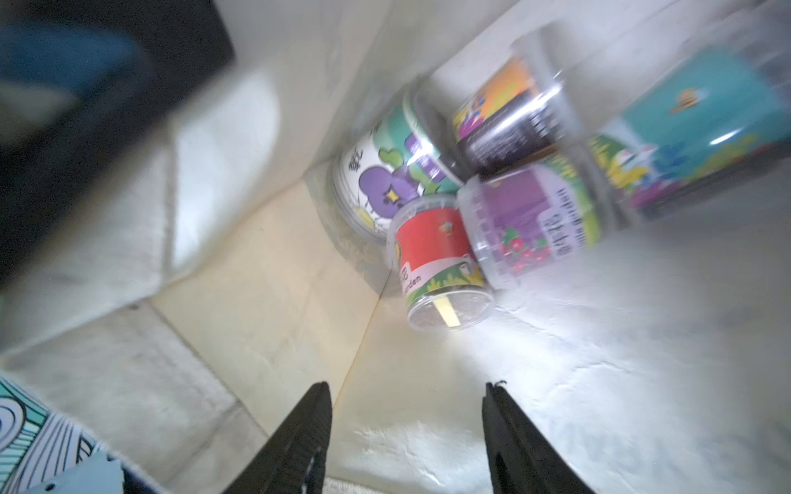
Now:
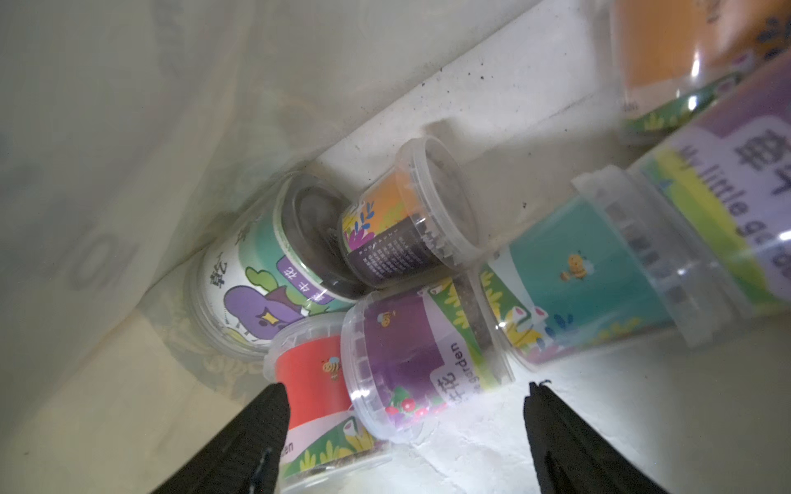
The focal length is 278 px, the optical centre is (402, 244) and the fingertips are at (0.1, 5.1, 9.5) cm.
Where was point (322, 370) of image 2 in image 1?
[439, 230]
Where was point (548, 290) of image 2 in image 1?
[657, 127]
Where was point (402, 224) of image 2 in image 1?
[514, 101]
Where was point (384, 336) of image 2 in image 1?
[498, 194]
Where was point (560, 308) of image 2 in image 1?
[671, 138]
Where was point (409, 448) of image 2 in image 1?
[505, 313]
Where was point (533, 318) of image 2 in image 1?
[640, 155]
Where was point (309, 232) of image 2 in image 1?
[427, 124]
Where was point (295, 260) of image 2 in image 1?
[420, 135]
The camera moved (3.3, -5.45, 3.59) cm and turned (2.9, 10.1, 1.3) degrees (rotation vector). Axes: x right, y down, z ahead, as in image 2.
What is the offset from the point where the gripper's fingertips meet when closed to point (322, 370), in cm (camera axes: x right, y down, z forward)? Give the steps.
In image 1: (439, 230)
Lens distortion: small
With the camera's turn undone = (439, 230) rotated by (-2.9, -10.1, -1.3) degrees = (390, 244)
Disparity in y = 244 - 370 = -126 px
Pixels from centre = 244 - 244 = 0 px
Depth = (focal length · move down - pixels from centre · move ahead) / disparity = (278 · (-5.45) - 0 · 3.59) / (-126) = (-1515.1 - 0) / (-126) = -1515.1 / (-126) = 12.0 cm
Right of the camera ≈ -3.5 cm
Down from the camera ≈ 5.1 cm
From the fingertips = (right, down, depth) - fingertips = (-3.5, 5.1, 12.0) - (0.1, 5.1, 9.5) = (-3.6, 0.0, 2.5) cm
Would the fingertips close on that exact spot? no
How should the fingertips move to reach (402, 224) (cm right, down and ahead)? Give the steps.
In image 1: (514, 101)
Lens distortion: small, but non-square pixels can throw off triangulation
Estimated depth ≈ 13.0 cm
Right of the camera = (x - centre x) · depth / focal length = (402 - 402) · 13.0 / 278 = 0.0 cm
Down from the camera = (y - centre y) · depth / focal length = (224 - 244) · 13.0 / 278 = -0.9 cm
From the fingertips = (right, down, depth) - fingertips = (0.0, -0.9, 13.0) - (0.1, 5.1, 9.5) = (-0.1, -6.0, 3.5) cm
Would the fingertips close on that exact spot? no
